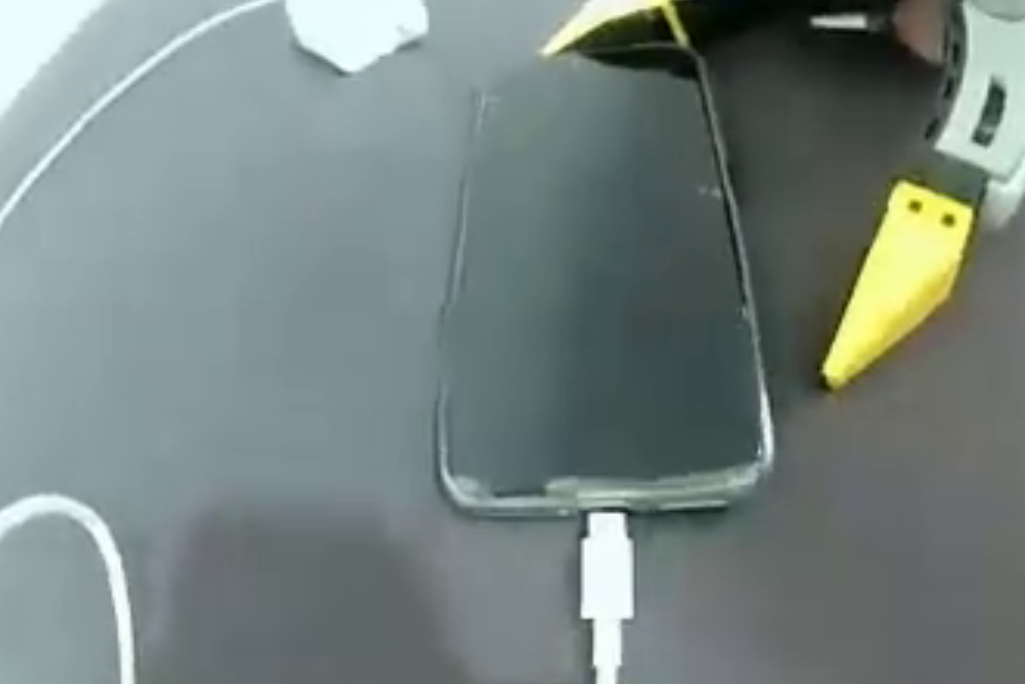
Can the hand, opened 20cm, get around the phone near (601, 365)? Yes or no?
yes
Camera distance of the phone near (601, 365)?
approx. 0.162m
